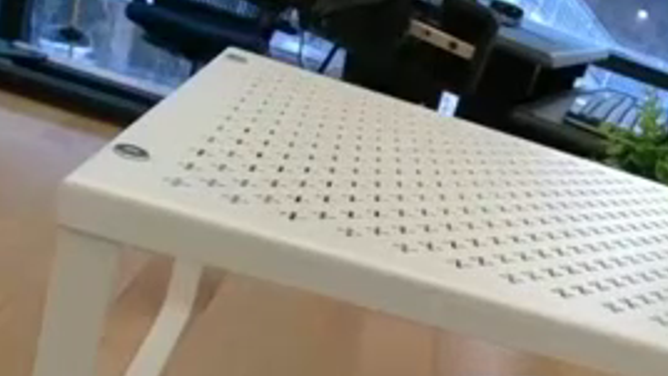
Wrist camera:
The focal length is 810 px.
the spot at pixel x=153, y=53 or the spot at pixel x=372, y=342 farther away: spot at pixel x=153, y=53
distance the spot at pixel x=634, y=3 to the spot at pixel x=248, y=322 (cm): 328.2
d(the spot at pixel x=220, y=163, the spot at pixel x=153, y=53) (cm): 311.3
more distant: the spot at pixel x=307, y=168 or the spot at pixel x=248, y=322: spot at pixel x=248, y=322
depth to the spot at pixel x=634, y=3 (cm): 337.6
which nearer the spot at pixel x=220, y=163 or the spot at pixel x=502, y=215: spot at pixel x=220, y=163
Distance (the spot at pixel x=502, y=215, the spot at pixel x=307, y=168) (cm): 7.7
